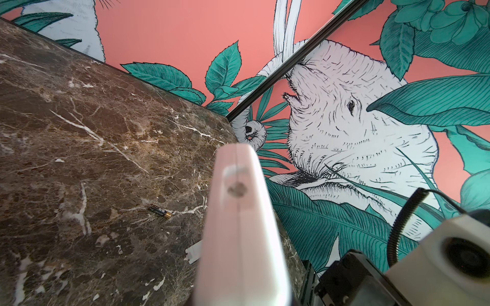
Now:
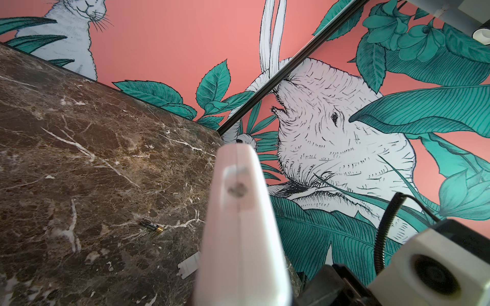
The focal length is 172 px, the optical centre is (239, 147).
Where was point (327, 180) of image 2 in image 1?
[338, 172]
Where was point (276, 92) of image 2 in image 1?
[288, 78]
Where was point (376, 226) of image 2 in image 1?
[388, 221]
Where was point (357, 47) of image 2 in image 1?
[383, 27]
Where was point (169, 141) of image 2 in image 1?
[177, 127]
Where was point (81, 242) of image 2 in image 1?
[91, 225]
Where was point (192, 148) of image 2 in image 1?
[201, 134]
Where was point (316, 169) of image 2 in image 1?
[327, 160]
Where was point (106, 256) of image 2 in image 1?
[116, 240]
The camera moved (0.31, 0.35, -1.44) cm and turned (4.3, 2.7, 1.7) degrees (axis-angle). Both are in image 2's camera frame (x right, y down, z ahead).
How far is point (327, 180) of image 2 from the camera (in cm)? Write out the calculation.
Same point in image 1: (338, 172)
Lens distortion: small
With the camera's turn undone = (338, 172) rotated by (-4.3, -2.7, -1.7) degrees = (330, 182)
Parallax in x = 330 - 327 = 3 px, too small to triangulate
Depth ≈ 72.0 cm
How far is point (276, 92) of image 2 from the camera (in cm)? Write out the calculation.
Same point in image 1: (288, 78)
Lens distortion: small
With the camera's turn undone = (288, 78) rotated by (-4.3, -2.7, -1.7) degrees = (276, 92)
Parallax in x = 276 - 276 = 0 px, too small to triangulate
Depth ≈ 87.5 cm
